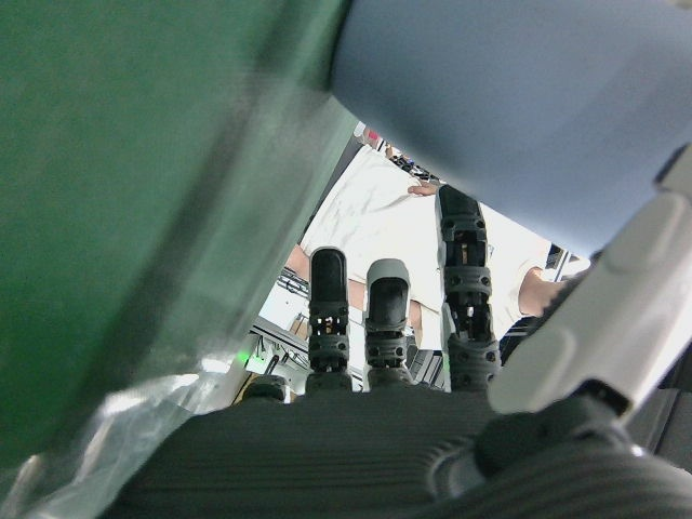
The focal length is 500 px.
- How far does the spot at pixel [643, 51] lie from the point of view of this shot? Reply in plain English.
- The spot at pixel [643, 51] sits about 102 millimeters away.
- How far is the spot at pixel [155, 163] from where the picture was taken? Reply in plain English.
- The spot at pixel [155, 163] sits about 70 millimeters away.
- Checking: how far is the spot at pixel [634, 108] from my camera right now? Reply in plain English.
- I'd estimate 104 millimeters.
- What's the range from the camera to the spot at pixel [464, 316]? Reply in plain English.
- Its depth is about 187 millimeters.
